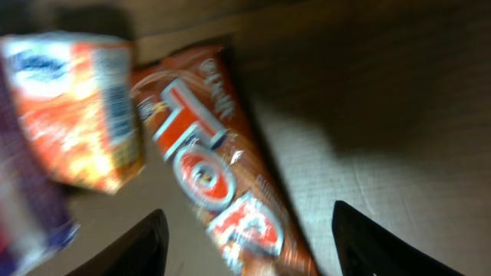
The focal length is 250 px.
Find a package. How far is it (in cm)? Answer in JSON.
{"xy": [67, 68], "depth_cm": 11.0}
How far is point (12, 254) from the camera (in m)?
0.115
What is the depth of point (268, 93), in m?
0.115
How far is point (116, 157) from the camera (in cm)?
12.8
